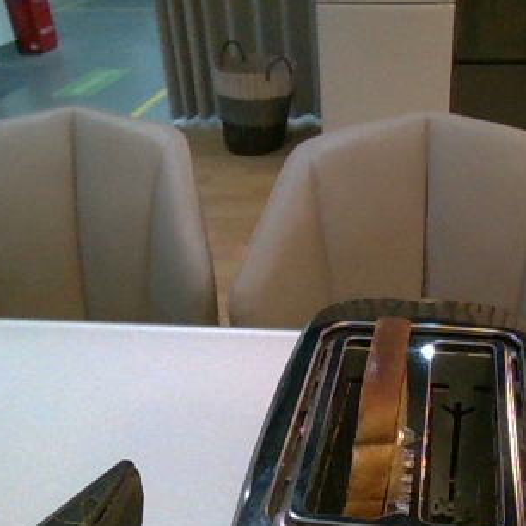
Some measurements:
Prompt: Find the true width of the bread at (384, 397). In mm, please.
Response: 24 mm

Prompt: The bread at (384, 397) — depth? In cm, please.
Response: 32.7 cm

